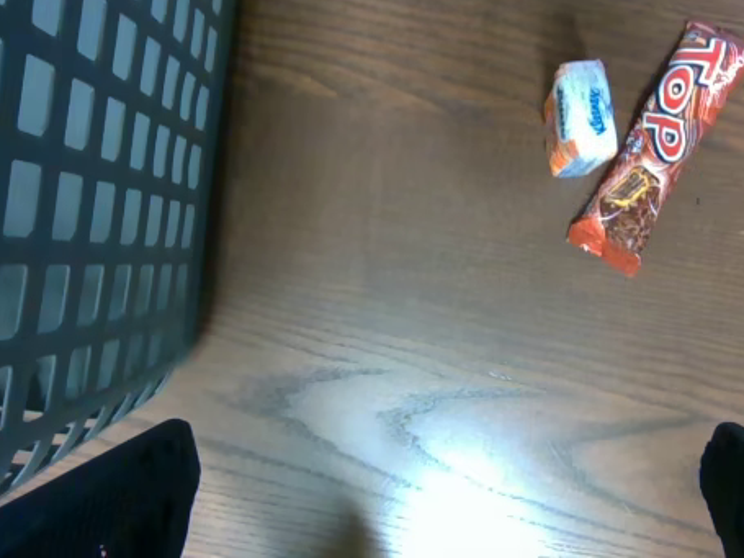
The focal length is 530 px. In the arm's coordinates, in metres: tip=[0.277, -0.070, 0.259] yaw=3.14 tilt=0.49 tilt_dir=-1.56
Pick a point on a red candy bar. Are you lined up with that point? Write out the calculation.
Red candy bar: at (712, 59)
Spot straight below the gripper: (447, 329)
Error right in the image ≈ 0.169 m
Error up in the image ≈ 0.176 m
Image right, in the arm's axes = (cos(yaw), sin(yaw)) = (cos(3.14), sin(3.14)) = (-1.000, 0.002)
Image up, in the arm's axes = (-sin(yaw), cos(yaw)) = (-0.002, -1.000)
Move = error right · image right + error up · image up = 0.169 · (-1.000, 0.002) + 0.176 · (-0.002, -1.000) = (-0.169, -0.176) m
Goal = tip + move = (0.277, -0.070) + (-0.169, -0.176) = (0.108, -0.246) m
Length of the move = √((-0.169)² + (-0.176)²) = 0.244 m
Lined up (within 0.02 m)? 0.244 ≥ 0.02, so no
